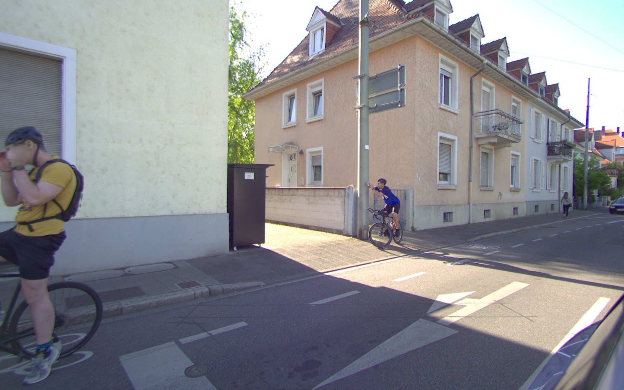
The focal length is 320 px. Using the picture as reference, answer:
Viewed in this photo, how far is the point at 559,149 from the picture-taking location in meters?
25.1

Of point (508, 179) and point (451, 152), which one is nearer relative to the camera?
point (451, 152)

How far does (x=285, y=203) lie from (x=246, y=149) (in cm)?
1660

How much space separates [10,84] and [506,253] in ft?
35.0

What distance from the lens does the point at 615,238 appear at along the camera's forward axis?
36.6 ft

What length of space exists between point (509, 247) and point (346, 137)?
7.84 metres

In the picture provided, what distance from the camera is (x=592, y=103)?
101ft

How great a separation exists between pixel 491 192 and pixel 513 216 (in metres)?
2.93

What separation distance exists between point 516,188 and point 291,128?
44.1 ft

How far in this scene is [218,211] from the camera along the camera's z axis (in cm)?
710

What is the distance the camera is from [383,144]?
13.2 metres

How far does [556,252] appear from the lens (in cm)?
839

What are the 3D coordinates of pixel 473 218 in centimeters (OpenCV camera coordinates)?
(771, 121, 1503)

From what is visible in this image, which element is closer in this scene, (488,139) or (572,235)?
(572,235)

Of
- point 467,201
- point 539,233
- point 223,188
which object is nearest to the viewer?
point 223,188

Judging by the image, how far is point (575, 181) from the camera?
28559 mm

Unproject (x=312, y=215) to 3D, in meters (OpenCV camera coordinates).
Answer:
(0.17, 0.83, 11.33)

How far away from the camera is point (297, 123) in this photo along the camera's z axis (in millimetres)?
17509

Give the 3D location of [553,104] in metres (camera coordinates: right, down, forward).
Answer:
(16.94, -5.73, 22.27)

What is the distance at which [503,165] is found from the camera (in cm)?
1769

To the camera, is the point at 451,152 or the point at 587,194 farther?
the point at 587,194

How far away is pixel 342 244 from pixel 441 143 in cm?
760

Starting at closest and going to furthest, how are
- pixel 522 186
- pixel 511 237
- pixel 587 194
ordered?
1. pixel 511 237
2. pixel 522 186
3. pixel 587 194
